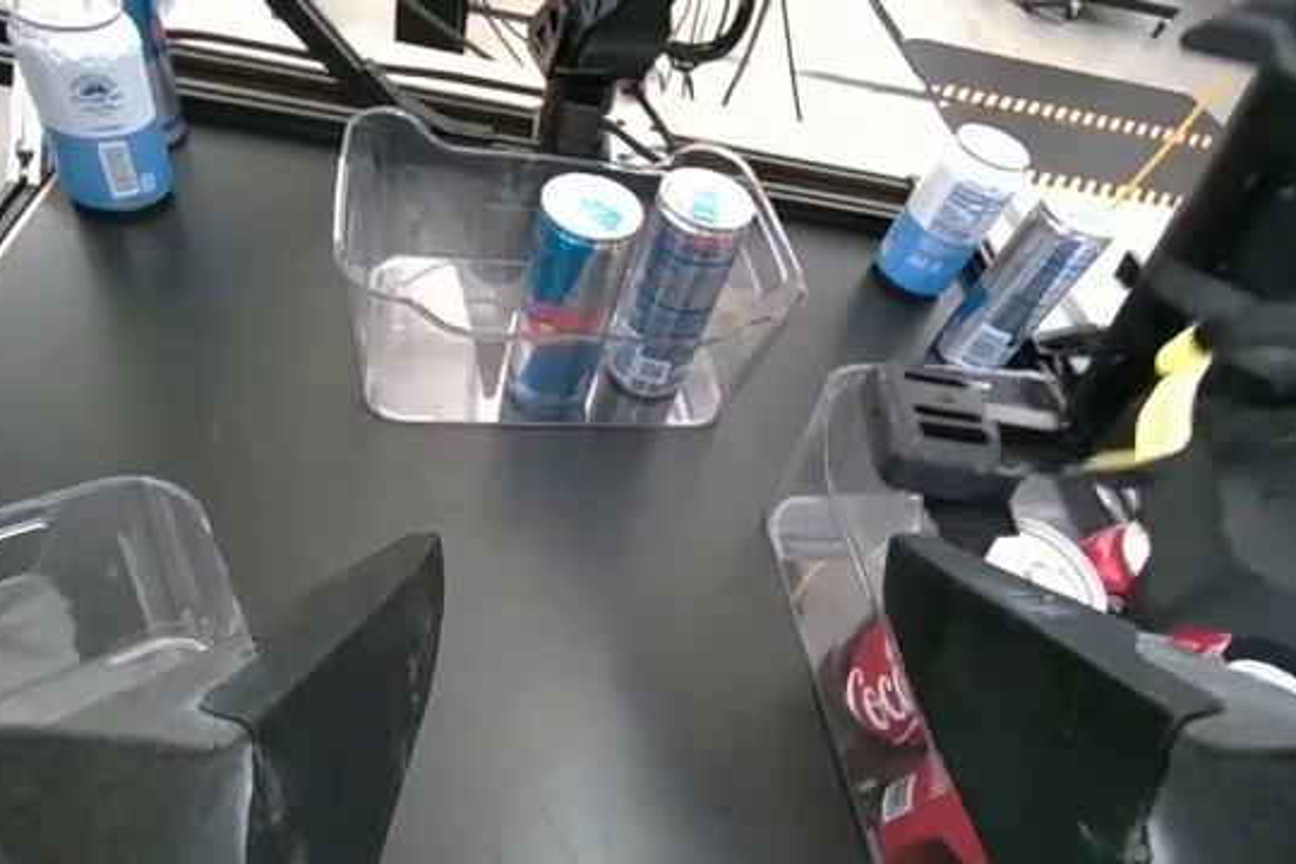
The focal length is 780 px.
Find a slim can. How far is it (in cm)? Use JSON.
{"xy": [591, 207], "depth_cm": 39.1}
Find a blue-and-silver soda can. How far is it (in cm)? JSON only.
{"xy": [75, 37], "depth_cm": 43.2}
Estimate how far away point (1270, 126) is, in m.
0.20
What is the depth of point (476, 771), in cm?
34.4
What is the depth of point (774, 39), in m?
3.08
